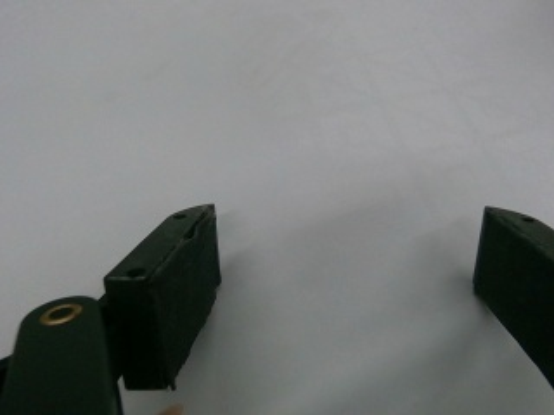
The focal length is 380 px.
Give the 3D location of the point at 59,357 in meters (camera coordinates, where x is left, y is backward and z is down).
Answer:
(0.035, -0.063, 0.024)

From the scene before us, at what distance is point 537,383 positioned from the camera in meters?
0.117

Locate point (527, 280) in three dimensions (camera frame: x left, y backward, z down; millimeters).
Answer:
(-69, -97, 20)

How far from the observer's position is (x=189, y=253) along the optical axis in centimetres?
10.1

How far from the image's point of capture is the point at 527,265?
96 mm

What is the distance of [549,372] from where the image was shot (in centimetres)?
8.5

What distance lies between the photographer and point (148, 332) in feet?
0.281

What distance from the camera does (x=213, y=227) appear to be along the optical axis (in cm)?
12.4

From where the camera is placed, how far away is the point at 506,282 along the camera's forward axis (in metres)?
0.113

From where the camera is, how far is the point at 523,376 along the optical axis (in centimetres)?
12.4

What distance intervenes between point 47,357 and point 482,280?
0.135m

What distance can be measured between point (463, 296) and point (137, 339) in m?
0.129

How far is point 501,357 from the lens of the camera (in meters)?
0.132

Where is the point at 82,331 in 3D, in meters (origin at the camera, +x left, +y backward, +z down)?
(0.033, -0.067, 0.021)

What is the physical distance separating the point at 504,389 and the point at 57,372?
139mm
